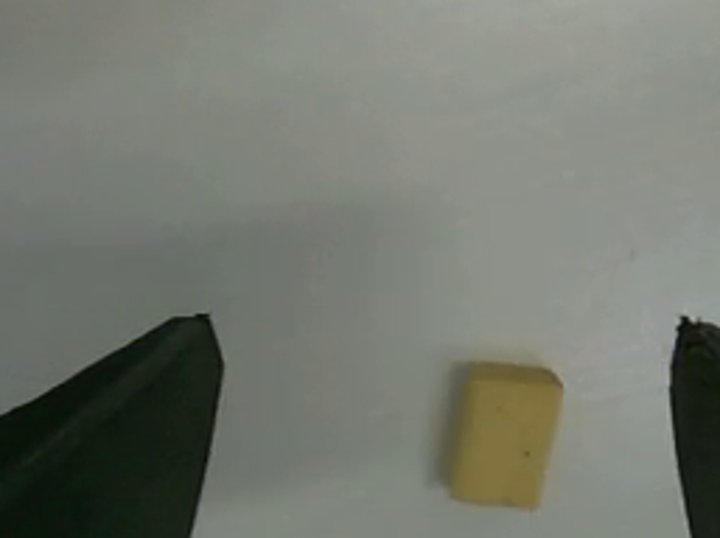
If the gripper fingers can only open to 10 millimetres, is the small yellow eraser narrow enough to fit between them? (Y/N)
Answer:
N
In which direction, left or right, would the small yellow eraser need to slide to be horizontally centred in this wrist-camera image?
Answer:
Left
